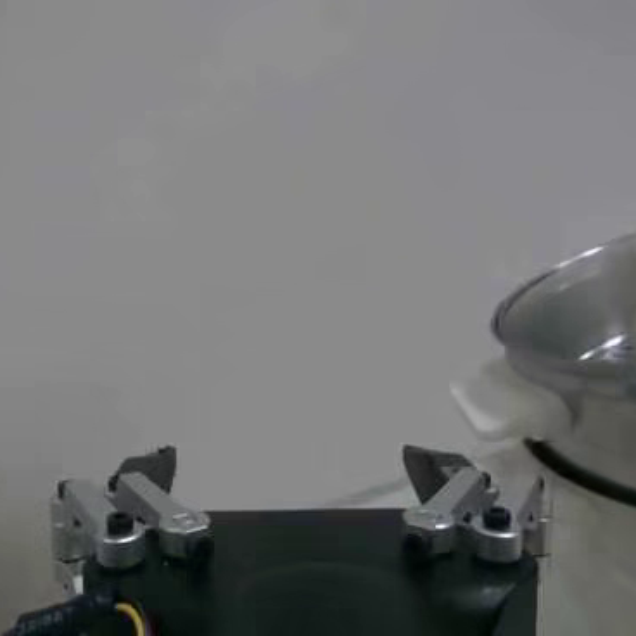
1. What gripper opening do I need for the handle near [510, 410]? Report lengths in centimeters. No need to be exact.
4cm
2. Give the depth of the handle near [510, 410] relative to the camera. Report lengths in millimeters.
299mm
